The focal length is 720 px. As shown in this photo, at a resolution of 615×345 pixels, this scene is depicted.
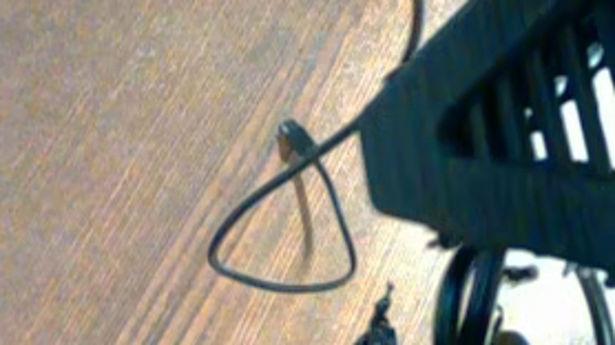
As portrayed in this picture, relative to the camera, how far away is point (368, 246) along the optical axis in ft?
1.31

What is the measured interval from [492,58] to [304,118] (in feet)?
1.07

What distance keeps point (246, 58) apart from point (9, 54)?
116mm

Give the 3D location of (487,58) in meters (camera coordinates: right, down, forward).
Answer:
(0.021, -0.013, 0.081)

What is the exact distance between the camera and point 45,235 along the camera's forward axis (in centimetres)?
38.5

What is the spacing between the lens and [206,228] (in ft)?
1.29

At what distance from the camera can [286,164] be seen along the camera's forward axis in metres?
0.40

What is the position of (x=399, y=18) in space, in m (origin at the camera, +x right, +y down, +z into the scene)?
(0.055, -0.091, 0.420)

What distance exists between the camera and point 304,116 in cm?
40.6

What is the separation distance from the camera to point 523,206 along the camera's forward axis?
0.08 m

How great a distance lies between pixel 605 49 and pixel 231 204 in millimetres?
331

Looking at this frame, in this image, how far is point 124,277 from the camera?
0.39 meters

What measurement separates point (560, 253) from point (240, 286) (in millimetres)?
324

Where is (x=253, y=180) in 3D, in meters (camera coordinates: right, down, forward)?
(-0.027, 0.003, 0.398)

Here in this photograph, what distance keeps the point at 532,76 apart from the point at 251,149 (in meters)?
0.33

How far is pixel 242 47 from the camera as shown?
16.10 inches

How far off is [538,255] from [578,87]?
19 millimetres

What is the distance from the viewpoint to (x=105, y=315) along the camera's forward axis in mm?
382
